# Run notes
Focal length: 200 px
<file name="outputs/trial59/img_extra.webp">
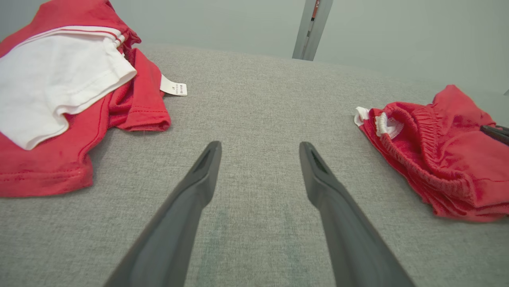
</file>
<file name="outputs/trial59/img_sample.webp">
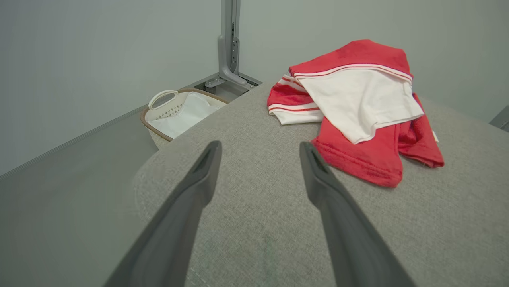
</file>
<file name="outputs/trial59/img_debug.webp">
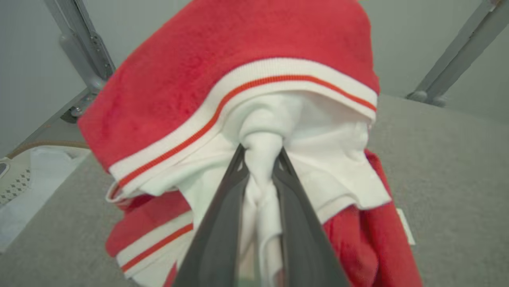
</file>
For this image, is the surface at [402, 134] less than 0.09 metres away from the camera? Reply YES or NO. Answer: NO.
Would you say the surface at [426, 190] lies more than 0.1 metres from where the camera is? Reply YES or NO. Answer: YES.
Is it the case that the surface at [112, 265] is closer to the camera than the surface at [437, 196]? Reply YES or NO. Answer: YES.
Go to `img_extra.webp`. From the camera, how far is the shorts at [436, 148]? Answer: Approx. 0.169 metres.
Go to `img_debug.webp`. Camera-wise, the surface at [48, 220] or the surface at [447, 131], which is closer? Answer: The surface at [48, 220].
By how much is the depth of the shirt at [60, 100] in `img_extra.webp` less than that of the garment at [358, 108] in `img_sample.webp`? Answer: 0.084 metres.
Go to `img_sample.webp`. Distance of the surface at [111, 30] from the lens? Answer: Approx. 0.525 metres.
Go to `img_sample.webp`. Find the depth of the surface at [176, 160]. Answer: Approx. 0.218 metres.
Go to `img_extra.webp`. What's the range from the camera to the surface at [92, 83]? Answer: Approx. 0.177 metres.
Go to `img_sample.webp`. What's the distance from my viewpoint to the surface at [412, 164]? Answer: Approx. 0.221 metres.
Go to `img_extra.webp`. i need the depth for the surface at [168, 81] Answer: Approx. 0.232 metres.
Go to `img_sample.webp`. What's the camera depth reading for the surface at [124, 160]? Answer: Approx. 0.576 metres.
